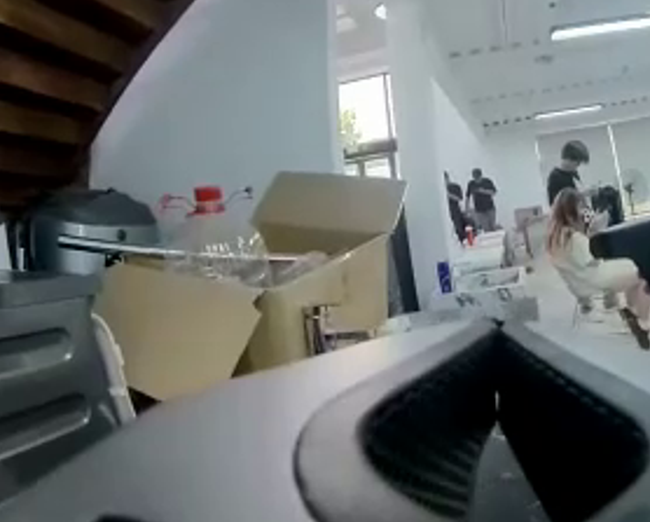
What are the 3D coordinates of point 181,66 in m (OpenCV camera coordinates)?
(-0.814, -0.923, 1.764)

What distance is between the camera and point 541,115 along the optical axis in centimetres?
364.8

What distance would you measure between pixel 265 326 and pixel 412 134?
5.631ft

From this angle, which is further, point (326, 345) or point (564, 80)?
point (564, 80)

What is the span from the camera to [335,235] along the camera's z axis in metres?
1.282

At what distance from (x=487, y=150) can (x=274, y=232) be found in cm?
425.3

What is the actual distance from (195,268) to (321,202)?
615 millimetres

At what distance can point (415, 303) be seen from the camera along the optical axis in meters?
2.254

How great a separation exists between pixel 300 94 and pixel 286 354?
1.100 meters

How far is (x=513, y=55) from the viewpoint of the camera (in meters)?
2.918

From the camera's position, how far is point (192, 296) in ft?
2.589

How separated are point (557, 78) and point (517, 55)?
2.224 feet

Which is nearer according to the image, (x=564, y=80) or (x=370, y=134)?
(x=564, y=80)

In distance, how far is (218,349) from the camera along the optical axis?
2.206 ft

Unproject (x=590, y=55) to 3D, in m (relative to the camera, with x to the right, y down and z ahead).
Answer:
(2.729, -2.167, 2.590)

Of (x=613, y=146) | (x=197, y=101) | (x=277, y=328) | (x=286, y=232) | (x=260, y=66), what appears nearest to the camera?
(x=277, y=328)

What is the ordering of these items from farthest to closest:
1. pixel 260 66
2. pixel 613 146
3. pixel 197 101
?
1. pixel 613 146
2. pixel 197 101
3. pixel 260 66

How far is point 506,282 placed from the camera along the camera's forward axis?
1.721 metres

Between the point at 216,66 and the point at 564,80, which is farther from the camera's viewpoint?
the point at 564,80

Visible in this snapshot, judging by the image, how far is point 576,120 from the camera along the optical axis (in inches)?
136.60

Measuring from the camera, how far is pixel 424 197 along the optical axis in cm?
210.5

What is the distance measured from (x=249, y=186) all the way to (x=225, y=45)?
0.706 m

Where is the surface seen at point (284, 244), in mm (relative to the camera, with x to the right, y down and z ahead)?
(-145, -56, 1359)
